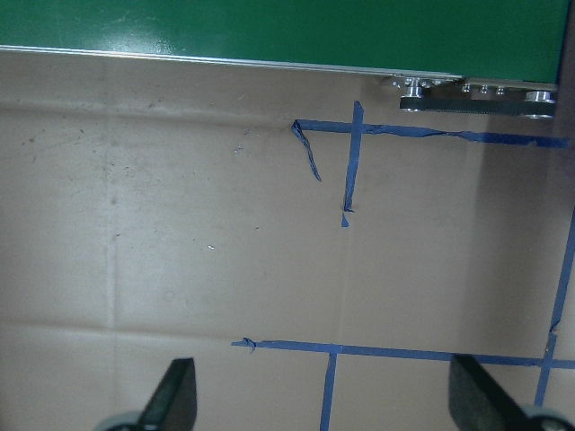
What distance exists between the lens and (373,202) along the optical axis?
1.428ft

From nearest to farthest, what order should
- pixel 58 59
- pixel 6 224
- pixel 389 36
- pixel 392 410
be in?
pixel 389 36 → pixel 58 59 → pixel 6 224 → pixel 392 410

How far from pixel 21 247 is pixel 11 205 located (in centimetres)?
4.6

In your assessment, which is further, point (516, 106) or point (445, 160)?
point (445, 160)

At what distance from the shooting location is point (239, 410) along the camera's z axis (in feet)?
1.57

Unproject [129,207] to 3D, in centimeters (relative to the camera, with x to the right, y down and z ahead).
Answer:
(-16.8, -0.8, 43.9)

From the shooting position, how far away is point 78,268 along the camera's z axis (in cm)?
45.2

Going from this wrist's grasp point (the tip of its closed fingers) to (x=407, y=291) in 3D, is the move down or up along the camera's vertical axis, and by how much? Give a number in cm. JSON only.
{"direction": "down", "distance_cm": 2.4}

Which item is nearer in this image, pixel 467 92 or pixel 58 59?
pixel 467 92

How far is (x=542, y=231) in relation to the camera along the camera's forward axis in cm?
43.8

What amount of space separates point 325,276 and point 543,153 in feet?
0.84

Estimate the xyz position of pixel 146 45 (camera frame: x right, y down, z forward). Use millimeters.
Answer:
(-118, -141, 345)

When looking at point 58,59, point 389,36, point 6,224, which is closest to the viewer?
point 389,36

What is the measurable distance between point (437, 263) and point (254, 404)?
26.0 cm

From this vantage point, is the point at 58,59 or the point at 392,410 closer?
the point at 58,59

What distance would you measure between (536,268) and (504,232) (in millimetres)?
55

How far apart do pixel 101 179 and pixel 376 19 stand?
30.8 cm

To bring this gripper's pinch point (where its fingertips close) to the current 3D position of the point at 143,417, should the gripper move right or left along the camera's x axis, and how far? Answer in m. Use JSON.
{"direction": "left", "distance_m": 0.051}

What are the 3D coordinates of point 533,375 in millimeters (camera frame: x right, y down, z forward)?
(275, 181, 468)

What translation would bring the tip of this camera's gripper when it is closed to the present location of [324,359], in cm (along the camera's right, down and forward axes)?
(2.8, 10.4, 30.7)

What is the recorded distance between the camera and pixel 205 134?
0.42 meters

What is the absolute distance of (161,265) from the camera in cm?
45.0

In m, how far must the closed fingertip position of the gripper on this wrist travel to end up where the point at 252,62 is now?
0.27

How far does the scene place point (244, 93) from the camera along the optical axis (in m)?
0.42

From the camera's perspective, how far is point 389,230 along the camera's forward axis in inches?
17.34

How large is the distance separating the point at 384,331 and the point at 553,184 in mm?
234

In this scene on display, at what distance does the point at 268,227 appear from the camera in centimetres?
44.1
